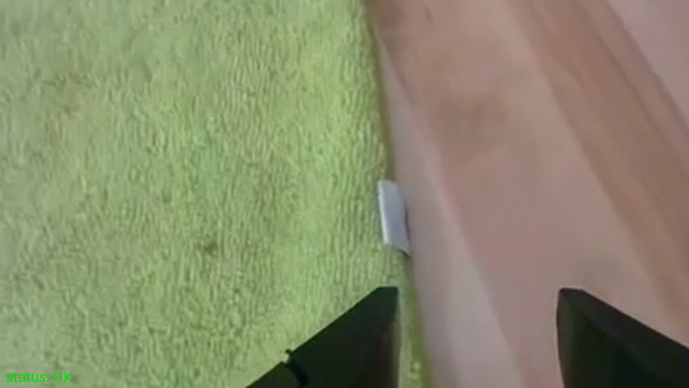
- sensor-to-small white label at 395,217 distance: 17.0 centimetres
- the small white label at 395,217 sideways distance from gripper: Left by 1.9 centimetres
